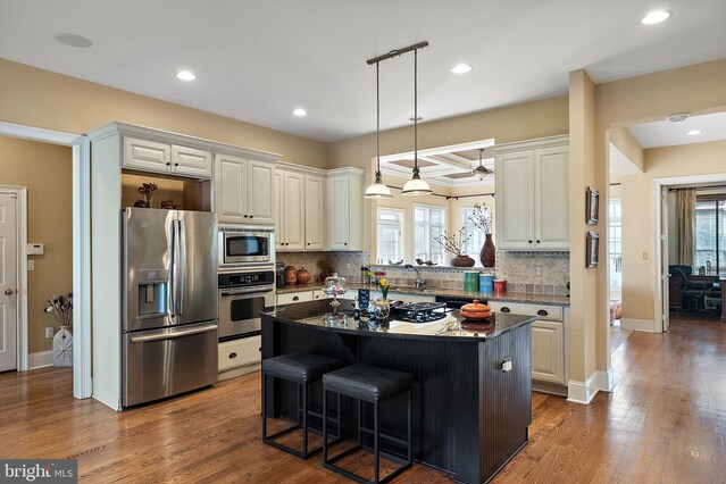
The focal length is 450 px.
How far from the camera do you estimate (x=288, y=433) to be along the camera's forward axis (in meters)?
3.32

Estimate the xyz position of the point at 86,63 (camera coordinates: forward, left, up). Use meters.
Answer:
(3.65, 2.24, 1.45)

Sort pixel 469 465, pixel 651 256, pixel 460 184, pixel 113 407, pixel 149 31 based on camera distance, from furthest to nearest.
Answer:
1. pixel 460 184
2. pixel 651 256
3. pixel 113 407
4. pixel 149 31
5. pixel 469 465

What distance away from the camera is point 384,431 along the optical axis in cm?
299

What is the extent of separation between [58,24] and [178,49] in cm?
76

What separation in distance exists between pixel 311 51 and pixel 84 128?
2.21m

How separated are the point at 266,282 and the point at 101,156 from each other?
6.46ft

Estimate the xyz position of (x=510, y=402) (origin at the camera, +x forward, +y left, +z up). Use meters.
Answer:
(2.88, -0.94, -1.03)

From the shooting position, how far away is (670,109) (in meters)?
3.86

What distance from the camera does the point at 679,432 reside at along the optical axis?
130 inches

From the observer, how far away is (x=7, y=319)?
16.3 ft

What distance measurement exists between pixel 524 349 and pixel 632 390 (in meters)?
2.00

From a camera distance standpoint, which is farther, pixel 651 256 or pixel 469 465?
pixel 651 256

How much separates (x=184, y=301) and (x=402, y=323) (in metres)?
2.27

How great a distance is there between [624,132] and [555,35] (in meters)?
3.22

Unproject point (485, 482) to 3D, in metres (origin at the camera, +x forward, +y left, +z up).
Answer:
(2.59, -0.71, -1.38)

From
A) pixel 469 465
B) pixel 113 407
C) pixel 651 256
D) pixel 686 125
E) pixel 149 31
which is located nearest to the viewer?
pixel 469 465

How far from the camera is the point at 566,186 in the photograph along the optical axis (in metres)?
4.25

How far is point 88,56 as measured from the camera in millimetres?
3526

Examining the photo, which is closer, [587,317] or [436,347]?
[436,347]

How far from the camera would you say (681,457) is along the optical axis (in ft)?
9.59

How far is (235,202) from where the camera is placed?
15.4 ft

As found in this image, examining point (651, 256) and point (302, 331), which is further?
point (651, 256)
